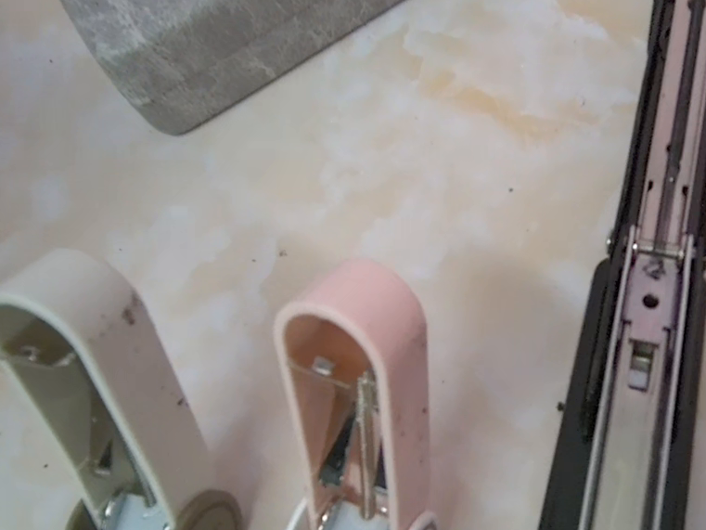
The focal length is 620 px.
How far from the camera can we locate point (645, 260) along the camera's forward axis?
136 mm

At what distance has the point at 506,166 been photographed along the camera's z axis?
19.7 centimetres

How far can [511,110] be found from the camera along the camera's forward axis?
0.206m

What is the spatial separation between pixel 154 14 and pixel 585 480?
177 millimetres

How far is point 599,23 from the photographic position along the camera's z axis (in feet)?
0.696

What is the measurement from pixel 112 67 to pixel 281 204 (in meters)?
0.057

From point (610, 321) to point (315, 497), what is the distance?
0.074 m

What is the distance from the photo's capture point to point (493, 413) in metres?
0.160

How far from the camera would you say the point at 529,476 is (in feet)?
0.489

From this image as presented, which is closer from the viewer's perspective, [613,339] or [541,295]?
[613,339]

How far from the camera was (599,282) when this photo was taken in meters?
0.159

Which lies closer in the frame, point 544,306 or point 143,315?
point 143,315

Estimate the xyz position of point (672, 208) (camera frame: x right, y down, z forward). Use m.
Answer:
(0.077, -0.014, 0.141)

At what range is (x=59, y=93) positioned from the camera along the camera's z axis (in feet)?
0.887

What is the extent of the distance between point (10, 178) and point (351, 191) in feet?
0.388

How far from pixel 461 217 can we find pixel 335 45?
0.277ft

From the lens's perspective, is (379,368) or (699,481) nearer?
(379,368)

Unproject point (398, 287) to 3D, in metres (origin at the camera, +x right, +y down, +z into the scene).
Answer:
(0.008, 0.004, 0.112)

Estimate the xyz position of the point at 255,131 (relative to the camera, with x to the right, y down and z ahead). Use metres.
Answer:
(-0.028, -0.040, 0.234)

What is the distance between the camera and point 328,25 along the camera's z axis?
235 mm

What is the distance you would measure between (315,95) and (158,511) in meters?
0.136

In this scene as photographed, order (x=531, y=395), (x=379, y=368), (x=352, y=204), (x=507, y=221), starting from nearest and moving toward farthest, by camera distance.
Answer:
(x=379, y=368), (x=531, y=395), (x=507, y=221), (x=352, y=204)

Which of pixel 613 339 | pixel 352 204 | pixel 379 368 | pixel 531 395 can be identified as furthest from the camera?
pixel 352 204
